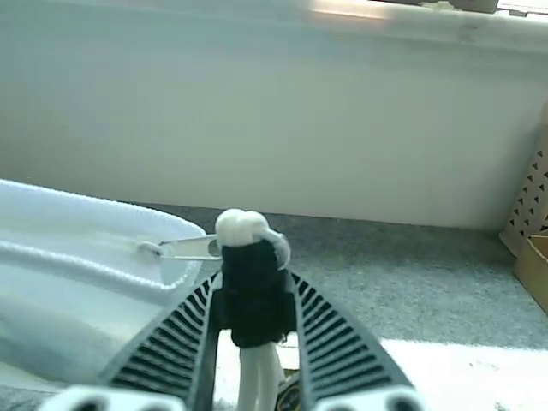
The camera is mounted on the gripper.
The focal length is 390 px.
Looking through the camera, the spot at pixel (29, 104) is about 44.5 cm away.
The perforated wooden box at pixel (531, 206) lies at roughly 50.7 cm from the camera.
Measured point to point, the perforated wooden box at pixel (531, 206) and the spot at pixel (365, 312) are 28.9 cm apart.
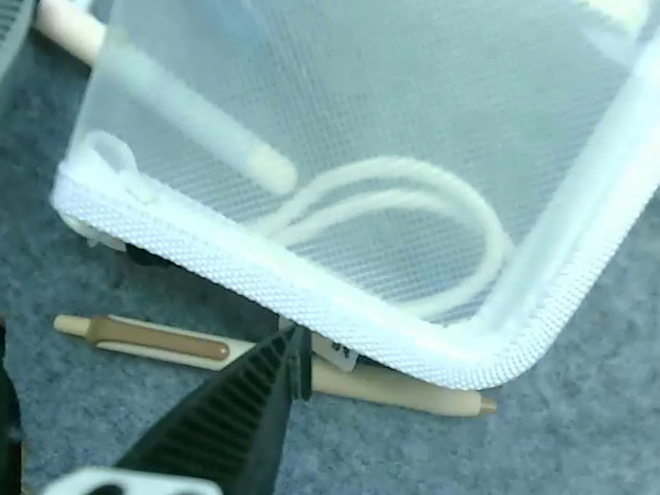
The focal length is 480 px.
Looking through the camera, the beige pen at pixel (401, 390) is about 15.1 cm away.
The spot at pixel (153, 282) lies at roughly 15.7 cm from the camera.
Measured point to point, the spot at pixel (30, 264) and the beige pen at pixel (401, 390) are 12.7 cm apart.
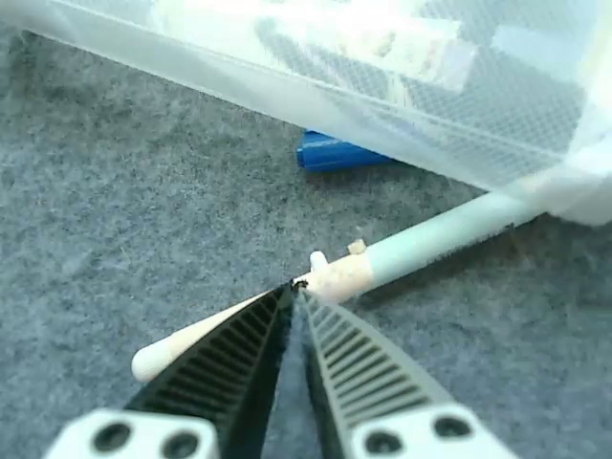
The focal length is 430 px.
Looking through the camera, the pale blue-white pen at pixel (421, 245) is about 12.7 cm away.
The spot at pixel (151, 402) lies at roughly 8.2 cm from the camera.
Measured point to point, the pale blue-white pen at pixel (421, 245) and the spot at pixel (345, 275) are 2.4 cm apart.
